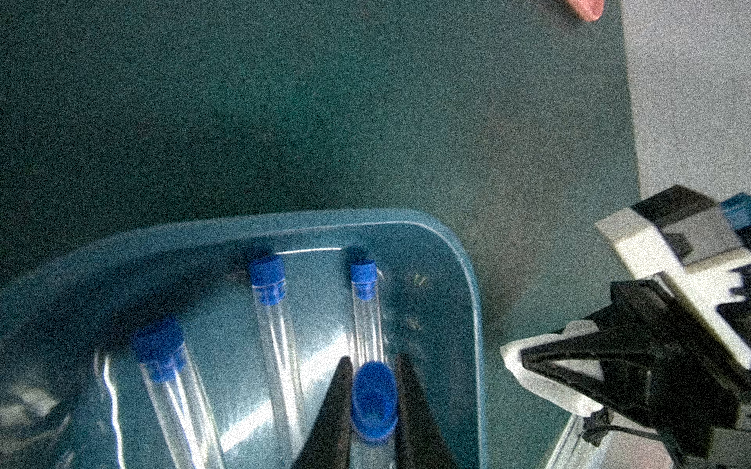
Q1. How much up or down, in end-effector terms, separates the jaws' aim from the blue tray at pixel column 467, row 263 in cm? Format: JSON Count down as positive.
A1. {"down_cm": -1.7}

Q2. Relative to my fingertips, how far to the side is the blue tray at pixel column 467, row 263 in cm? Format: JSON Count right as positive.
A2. {"right_cm": 4.5}

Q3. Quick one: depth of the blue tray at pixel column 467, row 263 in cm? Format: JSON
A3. {"answer_cm": 12.5}

